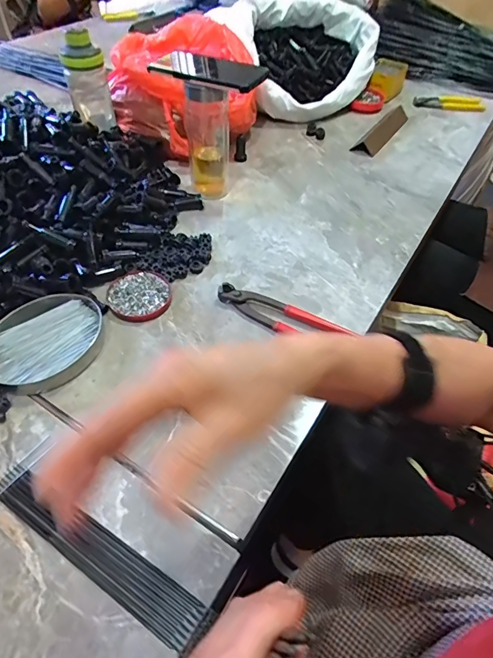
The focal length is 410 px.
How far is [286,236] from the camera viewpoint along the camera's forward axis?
642 millimetres

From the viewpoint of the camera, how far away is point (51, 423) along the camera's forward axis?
1.400 ft

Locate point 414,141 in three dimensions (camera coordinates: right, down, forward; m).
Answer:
(0.346, -0.385, 0.848)

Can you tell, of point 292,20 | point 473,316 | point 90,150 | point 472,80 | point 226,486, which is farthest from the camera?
point 472,80

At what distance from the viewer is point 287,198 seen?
712 millimetres

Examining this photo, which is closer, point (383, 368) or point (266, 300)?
point (383, 368)

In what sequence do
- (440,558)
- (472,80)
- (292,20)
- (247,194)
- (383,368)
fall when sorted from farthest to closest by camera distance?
(472,80)
(292,20)
(247,194)
(440,558)
(383,368)

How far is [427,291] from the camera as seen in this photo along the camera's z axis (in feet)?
2.707

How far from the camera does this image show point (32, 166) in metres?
0.600

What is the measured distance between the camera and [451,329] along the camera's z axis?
2.612 feet

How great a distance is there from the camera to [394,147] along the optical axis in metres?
0.814

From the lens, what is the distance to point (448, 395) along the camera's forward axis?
309mm

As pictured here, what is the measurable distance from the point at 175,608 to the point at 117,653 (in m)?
0.049

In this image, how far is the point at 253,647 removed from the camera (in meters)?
0.159

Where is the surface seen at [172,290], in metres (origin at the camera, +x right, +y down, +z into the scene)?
(-0.100, -0.052, 0.555)

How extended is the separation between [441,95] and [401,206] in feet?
1.600

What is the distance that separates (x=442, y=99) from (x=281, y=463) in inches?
38.11

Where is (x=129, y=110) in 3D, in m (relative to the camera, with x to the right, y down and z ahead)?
(-0.208, -0.389, 0.736)

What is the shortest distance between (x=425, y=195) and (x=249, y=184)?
0.308m

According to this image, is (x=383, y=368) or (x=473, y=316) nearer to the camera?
(x=383, y=368)

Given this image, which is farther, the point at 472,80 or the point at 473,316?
the point at 472,80

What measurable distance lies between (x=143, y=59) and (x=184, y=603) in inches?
30.53

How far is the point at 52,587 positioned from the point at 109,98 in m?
0.738
